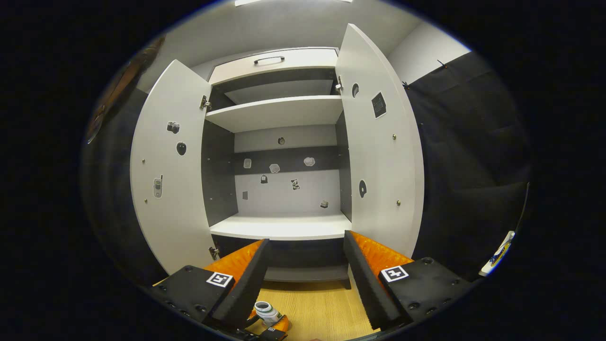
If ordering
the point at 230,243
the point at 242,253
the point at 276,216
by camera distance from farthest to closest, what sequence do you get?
the point at 276,216, the point at 230,243, the point at 242,253

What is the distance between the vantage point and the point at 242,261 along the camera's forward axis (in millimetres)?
94

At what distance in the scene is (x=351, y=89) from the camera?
0.978ft

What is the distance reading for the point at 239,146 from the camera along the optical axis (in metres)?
0.701

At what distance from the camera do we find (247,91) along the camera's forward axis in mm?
519

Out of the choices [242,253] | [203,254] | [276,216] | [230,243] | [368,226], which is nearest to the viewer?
[242,253]

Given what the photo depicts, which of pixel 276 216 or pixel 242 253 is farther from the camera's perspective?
pixel 276 216

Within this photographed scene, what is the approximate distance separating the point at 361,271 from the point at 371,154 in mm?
221

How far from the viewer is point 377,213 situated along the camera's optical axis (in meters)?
0.228

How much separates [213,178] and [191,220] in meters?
0.211

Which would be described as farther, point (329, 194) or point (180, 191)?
point (329, 194)

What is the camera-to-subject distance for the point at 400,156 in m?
0.157

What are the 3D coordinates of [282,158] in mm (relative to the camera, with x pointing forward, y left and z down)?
(698, 98, -84)

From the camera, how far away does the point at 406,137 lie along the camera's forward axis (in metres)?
0.138

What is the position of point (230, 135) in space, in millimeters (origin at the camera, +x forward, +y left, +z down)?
(631, 344, -205)

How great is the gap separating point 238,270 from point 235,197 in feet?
2.247

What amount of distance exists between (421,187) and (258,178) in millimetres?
674

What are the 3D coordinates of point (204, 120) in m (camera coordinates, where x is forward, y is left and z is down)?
(0.404, 0.336, -0.209)

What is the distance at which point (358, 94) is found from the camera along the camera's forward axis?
25.9 centimetres

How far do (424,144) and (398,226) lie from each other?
3.263 ft

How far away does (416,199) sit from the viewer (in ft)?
0.419

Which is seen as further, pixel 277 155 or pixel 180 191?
pixel 277 155

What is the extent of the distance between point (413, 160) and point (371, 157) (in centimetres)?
12.0
